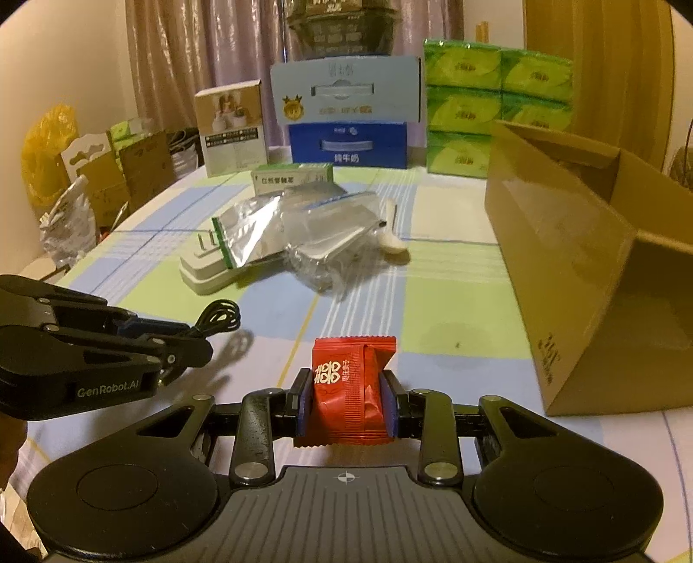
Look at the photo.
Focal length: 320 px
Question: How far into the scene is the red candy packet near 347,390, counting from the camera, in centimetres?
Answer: 13.0 cm.

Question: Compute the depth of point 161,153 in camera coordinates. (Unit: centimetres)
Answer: 112.0 cm.

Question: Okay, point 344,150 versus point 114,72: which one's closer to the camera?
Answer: Point 344,150.

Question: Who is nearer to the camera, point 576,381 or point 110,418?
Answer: Point 576,381.

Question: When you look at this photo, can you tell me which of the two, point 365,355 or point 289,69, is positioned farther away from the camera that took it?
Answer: Point 289,69.

